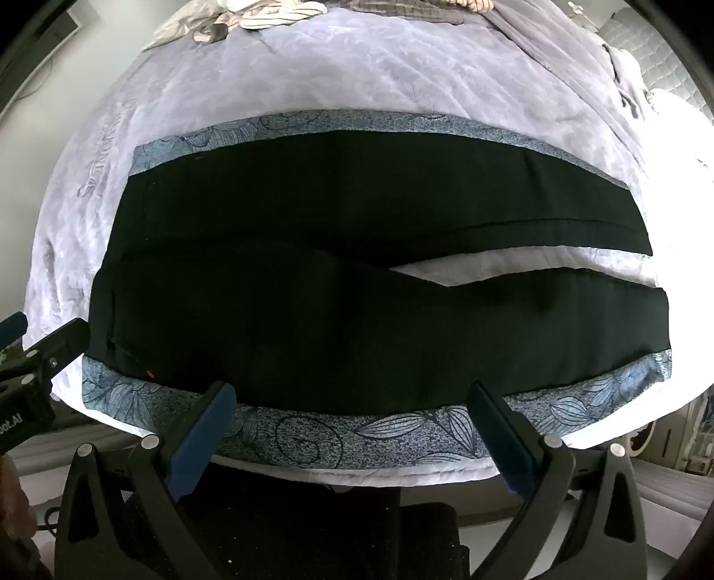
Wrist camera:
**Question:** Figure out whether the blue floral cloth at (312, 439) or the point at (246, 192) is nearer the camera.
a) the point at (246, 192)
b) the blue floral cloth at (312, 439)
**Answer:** b) the blue floral cloth at (312, 439)

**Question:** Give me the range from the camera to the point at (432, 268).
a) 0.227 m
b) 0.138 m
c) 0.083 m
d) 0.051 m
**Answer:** a) 0.227 m

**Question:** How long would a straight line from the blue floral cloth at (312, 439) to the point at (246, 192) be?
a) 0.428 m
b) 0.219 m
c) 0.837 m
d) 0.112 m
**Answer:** b) 0.219 m

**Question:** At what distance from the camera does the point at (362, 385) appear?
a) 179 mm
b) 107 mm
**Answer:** a) 179 mm

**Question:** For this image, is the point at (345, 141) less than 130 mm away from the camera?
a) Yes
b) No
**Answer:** b) No

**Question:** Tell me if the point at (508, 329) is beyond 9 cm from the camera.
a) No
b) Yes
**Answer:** b) Yes

